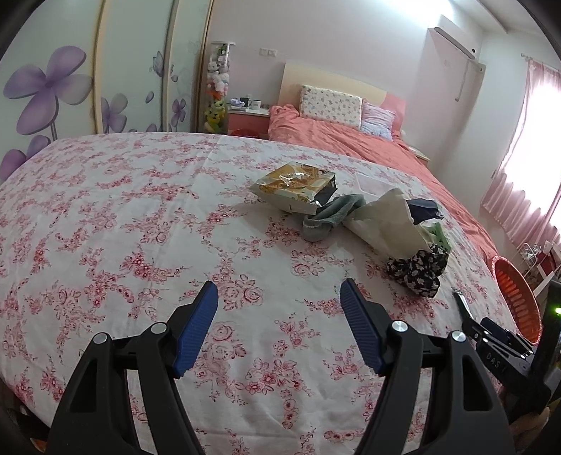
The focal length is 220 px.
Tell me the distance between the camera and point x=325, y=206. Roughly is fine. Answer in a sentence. It's 10 inches away.
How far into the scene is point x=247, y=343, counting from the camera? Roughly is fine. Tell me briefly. Looks like 6 inches.
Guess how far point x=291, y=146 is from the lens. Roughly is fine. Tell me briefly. Around 19 inches.
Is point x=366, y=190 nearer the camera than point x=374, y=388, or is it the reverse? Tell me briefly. point x=374, y=388
